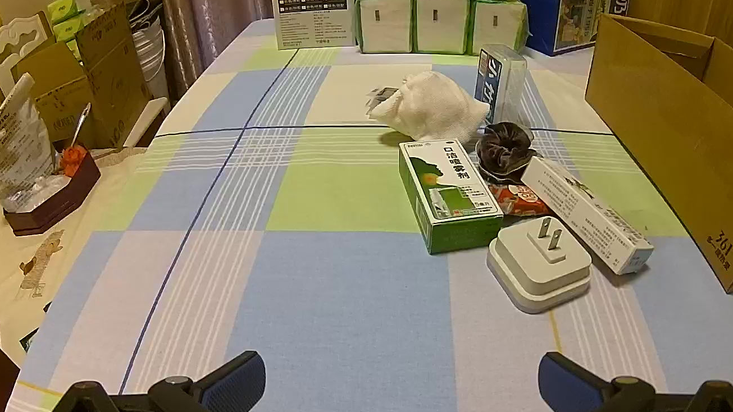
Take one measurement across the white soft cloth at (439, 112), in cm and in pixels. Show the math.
Real size ≈ 8.8 cm
Endpoints: (396, 91), (475, 130)
Size in pixels = √((475 − 396)² + (130 − 91)²) = 88 px
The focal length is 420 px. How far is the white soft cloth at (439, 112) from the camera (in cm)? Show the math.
Depth = focal length × real size / size in pixels = 420 × 8.8 / 88 = 42.0 cm
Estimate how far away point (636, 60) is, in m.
0.37
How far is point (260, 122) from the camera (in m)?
0.47
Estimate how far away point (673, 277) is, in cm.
30.3
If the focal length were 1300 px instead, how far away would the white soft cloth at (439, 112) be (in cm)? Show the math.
Depth = focal length × real size / size in pixels = 1300 × 8.8 / 88 = 130.0 cm
